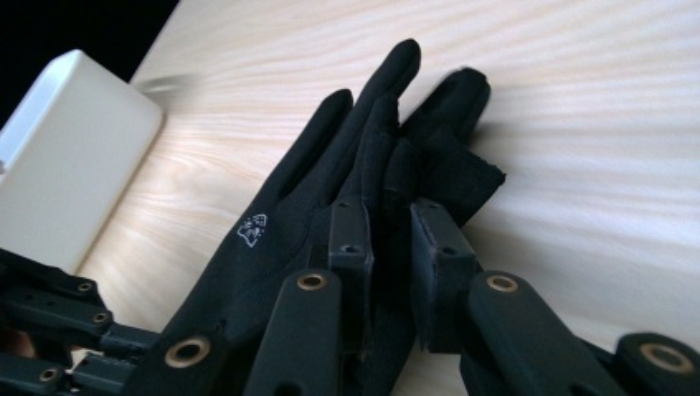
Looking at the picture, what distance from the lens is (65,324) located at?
16.2 cm

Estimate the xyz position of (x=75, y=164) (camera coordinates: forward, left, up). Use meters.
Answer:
(0.341, 0.263, 0.032)

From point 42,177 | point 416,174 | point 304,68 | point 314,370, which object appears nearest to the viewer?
point 314,370

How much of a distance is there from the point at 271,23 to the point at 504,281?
35.9 cm

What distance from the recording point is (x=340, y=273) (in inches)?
2.85

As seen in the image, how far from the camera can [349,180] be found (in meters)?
0.121

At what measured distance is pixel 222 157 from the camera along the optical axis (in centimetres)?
29.7

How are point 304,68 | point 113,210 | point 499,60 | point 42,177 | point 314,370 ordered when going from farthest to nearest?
point 113,210
point 42,177
point 304,68
point 499,60
point 314,370

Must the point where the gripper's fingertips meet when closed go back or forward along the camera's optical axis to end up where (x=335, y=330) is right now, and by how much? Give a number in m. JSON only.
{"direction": "back", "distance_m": 0.057}

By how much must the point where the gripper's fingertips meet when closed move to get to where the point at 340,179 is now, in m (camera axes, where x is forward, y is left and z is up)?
(0.022, 0.012, 0.014)

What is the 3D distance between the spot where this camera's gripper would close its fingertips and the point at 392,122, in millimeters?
35

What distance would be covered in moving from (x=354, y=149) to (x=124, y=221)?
0.321m

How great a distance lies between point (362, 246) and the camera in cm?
7.6

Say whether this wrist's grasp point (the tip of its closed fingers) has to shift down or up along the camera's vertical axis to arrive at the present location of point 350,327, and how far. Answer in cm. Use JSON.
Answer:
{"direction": "down", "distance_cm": 2.0}

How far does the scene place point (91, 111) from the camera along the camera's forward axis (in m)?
0.344

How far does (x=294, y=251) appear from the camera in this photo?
4.88 inches

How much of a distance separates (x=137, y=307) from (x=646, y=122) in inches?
12.93

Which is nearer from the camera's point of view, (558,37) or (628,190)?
(628,190)

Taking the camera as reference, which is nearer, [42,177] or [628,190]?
[628,190]

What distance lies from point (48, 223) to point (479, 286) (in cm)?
40.8

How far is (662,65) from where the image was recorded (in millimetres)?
132

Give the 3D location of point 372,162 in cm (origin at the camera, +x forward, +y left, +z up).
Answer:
(10.7, -0.7, 1.1)

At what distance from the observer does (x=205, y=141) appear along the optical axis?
0.328 meters

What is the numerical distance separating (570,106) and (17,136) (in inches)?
23.35

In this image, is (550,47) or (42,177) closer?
(550,47)

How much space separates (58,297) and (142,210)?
19.0 centimetres

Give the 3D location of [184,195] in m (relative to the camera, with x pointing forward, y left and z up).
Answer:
(0.309, 0.143, 0.002)
